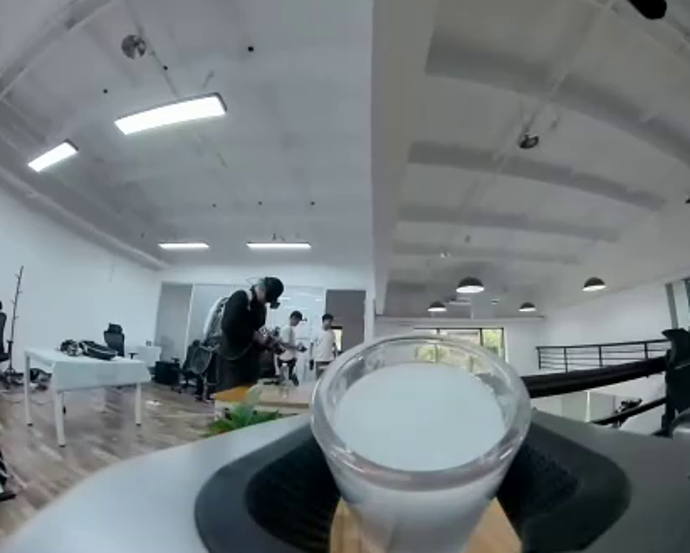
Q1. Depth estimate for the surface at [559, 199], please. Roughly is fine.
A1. 356cm.

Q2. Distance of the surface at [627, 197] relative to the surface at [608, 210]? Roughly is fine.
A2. 63cm.

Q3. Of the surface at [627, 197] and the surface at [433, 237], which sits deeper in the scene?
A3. The surface at [433, 237].

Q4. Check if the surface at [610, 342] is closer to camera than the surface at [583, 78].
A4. No.

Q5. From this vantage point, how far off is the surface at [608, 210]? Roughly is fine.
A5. 337cm.

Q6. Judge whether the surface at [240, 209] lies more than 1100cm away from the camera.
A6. No.

